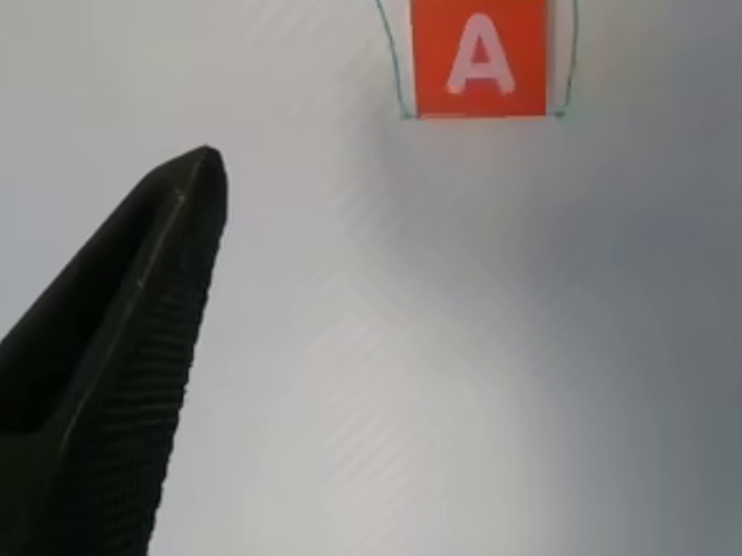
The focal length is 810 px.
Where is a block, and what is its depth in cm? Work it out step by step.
Position in the image: (479, 18)
Opposite edges: (413, 49), (547, 49)
Apparent size = 547 - 413 = 134 px
True size: about 3.0 cm
Depth = focal length * true size / apparent size = 810 * 3.0 / 134 = 18.1 cm
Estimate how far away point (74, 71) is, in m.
0.201
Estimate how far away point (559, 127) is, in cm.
20.3
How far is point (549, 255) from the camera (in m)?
0.216
